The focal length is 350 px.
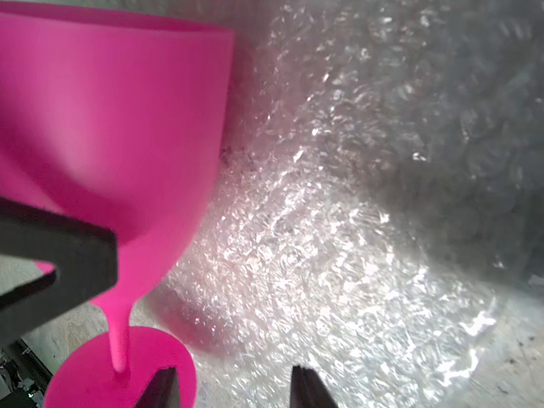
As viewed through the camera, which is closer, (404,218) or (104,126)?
(104,126)

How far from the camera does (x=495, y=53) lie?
0.098m

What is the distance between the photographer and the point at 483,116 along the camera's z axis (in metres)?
0.103

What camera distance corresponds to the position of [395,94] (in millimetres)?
111

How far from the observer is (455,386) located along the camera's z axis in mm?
128

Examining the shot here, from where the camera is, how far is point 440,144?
0.359ft

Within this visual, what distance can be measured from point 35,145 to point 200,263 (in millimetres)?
106

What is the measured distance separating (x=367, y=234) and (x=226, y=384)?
117 mm

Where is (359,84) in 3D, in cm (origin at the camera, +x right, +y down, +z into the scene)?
(2.7, -3.6, 11.5)

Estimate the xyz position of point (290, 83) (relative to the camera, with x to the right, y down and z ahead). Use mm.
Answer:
(6, -40, 126)

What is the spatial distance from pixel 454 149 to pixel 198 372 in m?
0.168

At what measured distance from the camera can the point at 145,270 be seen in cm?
11.1

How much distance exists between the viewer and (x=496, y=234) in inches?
4.32

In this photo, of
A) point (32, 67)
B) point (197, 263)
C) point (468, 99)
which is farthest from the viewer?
point (197, 263)

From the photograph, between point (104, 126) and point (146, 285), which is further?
point (146, 285)

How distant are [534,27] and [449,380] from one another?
0.101 metres

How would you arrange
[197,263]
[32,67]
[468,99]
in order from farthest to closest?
[197,263], [468,99], [32,67]

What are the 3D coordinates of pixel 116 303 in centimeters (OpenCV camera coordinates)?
(-5.4, 3.2, 11.6)

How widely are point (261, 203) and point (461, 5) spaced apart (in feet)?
0.285

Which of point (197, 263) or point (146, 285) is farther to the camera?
point (197, 263)

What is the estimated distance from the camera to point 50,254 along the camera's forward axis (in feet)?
0.257

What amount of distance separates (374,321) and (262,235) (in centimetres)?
5.1

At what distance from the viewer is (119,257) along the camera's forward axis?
10.2 centimetres
